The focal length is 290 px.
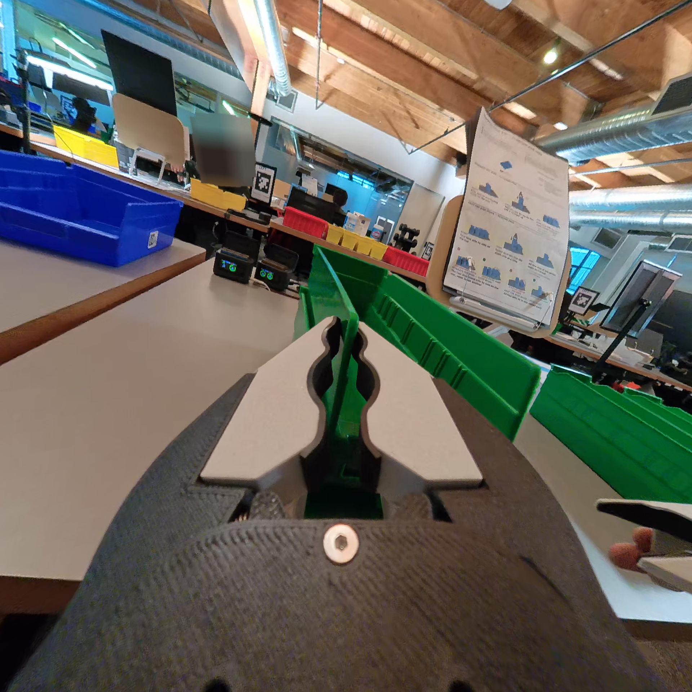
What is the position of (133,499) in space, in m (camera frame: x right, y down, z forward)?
(-0.044, 0.032, 0.060)

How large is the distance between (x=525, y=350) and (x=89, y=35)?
8284 millimetres

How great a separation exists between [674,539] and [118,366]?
45.8 centimetres

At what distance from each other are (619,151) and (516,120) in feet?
7.49

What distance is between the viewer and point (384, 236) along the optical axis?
3468 mm

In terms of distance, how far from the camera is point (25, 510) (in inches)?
6.27

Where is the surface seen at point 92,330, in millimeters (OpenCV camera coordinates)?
(-275, -17, 316)

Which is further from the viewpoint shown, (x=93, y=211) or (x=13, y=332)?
(x=93, y=211)

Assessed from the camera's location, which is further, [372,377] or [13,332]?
[13,332]

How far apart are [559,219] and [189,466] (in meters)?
0.87

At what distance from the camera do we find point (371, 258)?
73.74 inches

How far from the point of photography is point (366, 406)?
85 millimetres

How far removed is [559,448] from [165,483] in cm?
57.2

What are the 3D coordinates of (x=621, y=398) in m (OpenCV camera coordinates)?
(0.477, 0.090, 0.503)

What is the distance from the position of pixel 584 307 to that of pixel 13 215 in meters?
4.62

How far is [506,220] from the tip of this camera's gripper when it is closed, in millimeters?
648

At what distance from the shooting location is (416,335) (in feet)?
0.84

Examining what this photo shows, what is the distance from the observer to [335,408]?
0.14 m

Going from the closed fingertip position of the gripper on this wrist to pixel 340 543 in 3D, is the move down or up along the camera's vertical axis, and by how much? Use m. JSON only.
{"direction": "down", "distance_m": 0.050}

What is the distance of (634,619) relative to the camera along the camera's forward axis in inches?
9.24

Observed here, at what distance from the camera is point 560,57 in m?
3.31

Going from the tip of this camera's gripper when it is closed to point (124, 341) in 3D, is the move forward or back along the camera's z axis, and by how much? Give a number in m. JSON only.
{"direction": "forward", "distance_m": 0.165}

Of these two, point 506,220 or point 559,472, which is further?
point 506,220

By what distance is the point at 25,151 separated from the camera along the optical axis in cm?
142.2

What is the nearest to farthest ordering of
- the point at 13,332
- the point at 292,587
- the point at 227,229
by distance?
1. the point at 292,587
2. the point at 13,332
3. the point at 227,229

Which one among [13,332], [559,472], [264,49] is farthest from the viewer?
[264,49]

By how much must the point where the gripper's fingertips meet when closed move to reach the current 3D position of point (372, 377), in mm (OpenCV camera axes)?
(9, 25, -56)
